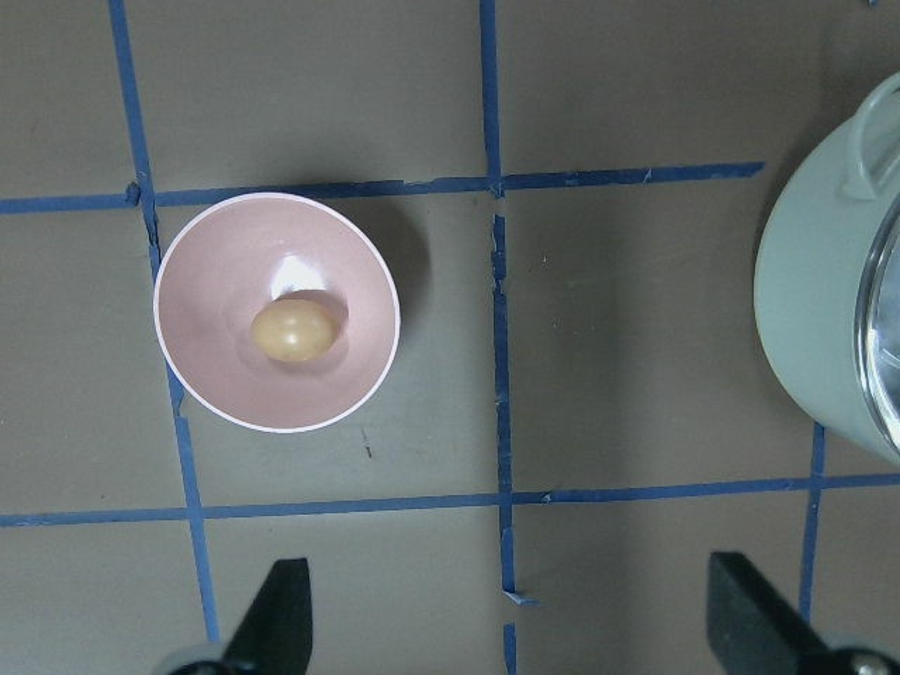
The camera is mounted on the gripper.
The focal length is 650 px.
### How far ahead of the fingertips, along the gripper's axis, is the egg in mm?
273 mm

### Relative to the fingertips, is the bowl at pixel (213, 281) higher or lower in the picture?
higher

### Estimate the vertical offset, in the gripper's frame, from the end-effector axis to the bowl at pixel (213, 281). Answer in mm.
67 mm up

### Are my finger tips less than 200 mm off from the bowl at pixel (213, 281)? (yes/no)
no

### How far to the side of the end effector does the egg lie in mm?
118 mm to the left

